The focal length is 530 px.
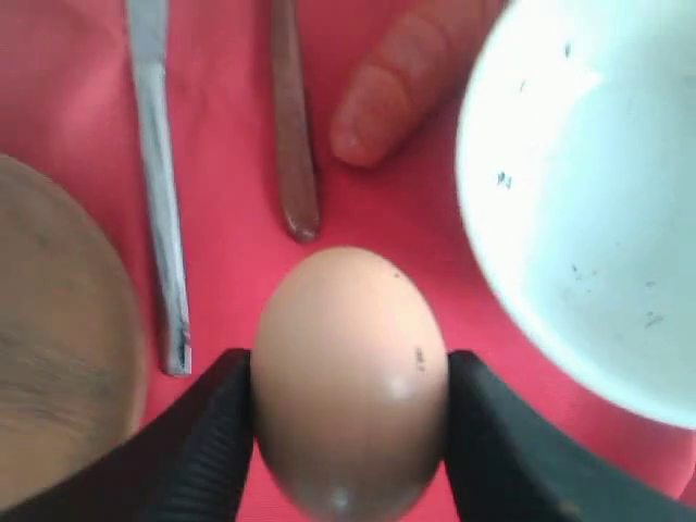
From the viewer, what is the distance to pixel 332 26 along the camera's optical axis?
192 mm

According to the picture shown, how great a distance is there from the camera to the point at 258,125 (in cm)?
19.4

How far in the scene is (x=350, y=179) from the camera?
0.192 metres

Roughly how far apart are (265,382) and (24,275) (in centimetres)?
13.7

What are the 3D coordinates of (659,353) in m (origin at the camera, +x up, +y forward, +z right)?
(-0.036, 0.168, 0.097)

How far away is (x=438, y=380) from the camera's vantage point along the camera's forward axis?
0.101 metres

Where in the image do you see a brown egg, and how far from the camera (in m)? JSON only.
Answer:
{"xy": [350, 375], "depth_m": 0.093}

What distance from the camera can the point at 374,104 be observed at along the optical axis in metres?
0.170

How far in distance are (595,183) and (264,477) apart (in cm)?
15.4

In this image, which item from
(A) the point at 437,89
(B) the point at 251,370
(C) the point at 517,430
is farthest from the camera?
(A) the point at 437,89

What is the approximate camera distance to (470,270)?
7.44 inches

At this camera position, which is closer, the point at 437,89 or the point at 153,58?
the point at 437,89

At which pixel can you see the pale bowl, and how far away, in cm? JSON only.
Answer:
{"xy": [587, 196], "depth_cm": 18.4}

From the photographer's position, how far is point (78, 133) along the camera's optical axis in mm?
199

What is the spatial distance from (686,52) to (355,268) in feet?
0.451

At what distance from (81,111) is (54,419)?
0.365ft

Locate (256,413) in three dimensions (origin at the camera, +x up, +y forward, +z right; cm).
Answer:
(-3.4, 10.5, -1.8)

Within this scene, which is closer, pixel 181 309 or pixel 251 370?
pixel 251 370

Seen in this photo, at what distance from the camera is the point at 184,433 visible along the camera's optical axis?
0.267ft
